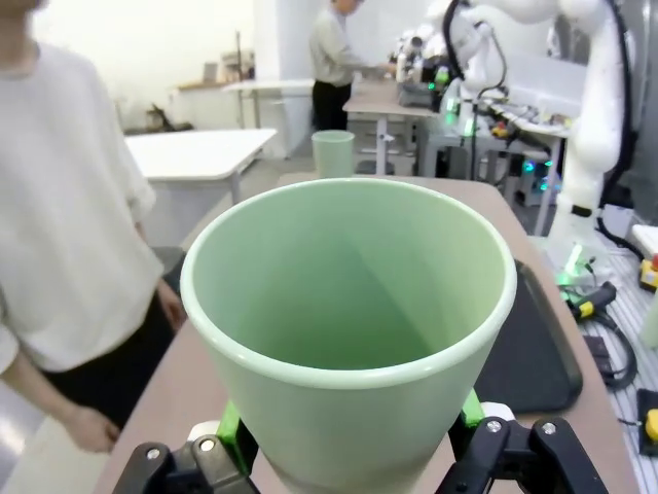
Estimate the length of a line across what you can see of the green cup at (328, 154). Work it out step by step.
Actual span ≈ 8.2 cm
Edges: (314, 154), (353, 154)
Span in the image = 353 − 314 = 39 px
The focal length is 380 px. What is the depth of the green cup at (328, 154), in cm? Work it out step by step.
Distance from the camera = focal length × actual span ÷ span in the image = 380 × 8.2 ÷ 39 = 79.9 cm
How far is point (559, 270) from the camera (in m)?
0.829
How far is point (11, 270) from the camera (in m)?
0.383
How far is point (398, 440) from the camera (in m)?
0.076
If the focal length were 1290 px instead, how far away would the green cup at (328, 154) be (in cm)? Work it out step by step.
Distance from the camera = focal length × actual span ÷ span in the image = 1290 × 8.2 ÷ 39 = 271.2 cm
